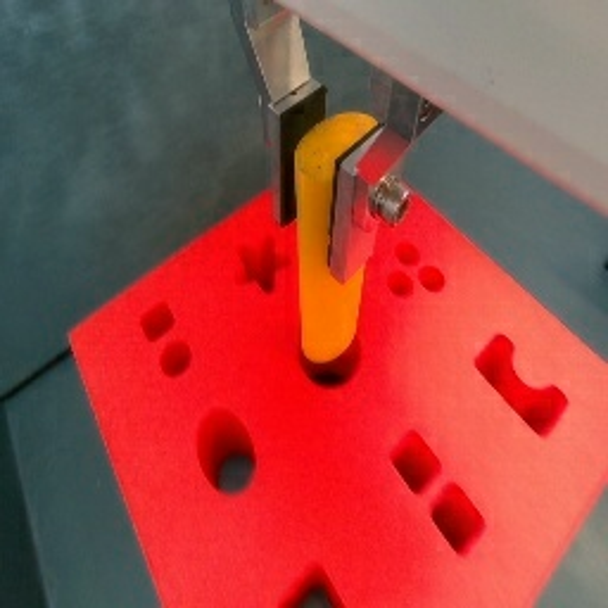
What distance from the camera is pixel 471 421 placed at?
0.614ft

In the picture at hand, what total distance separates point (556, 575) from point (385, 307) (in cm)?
14.1

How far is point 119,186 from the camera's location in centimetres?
27.9

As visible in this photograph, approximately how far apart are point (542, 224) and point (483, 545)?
0.783ft

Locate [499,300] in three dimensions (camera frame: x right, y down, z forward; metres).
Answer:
(0.121, -0.003, 0.220)

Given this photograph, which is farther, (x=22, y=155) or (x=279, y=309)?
(x=22, y=155)

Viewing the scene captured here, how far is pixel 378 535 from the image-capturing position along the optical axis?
16.6cm

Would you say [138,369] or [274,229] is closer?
[138,369]

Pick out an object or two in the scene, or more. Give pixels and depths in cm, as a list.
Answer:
- board (143,404): 20.0 cm

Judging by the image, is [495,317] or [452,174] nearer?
[495,317]

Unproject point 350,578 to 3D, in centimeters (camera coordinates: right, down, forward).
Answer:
(2.3, 8.8, 15.9)

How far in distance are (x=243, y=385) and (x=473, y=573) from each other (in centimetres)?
12.6

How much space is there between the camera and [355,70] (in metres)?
0.358

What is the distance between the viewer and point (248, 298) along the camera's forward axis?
230mm

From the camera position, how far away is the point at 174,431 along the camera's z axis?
0.193m

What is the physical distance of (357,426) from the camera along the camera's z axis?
7.45 inches

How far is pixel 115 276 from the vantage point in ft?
0.931

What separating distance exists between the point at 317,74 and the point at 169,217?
166 mm
